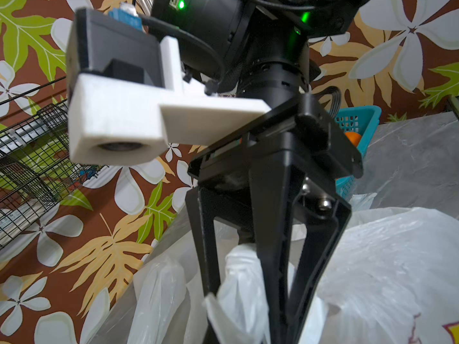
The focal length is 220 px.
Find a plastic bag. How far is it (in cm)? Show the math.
Position in the image: (162, 292)
Edges: (135, 310), (168, 324)
Apparent span = sqrt((168 - 135)^2 + (324 - 310)^2) = 36 px
Actual span ≈ 4.4 cm
Depth = focal length * actual span / apparent span = 220 * 4.4 / 36 = 26.9 cm
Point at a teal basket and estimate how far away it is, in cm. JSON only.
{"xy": [359, 119], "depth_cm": 50.3}
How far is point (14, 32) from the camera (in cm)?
43.3
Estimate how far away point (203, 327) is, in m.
0.322
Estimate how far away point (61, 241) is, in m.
0.472
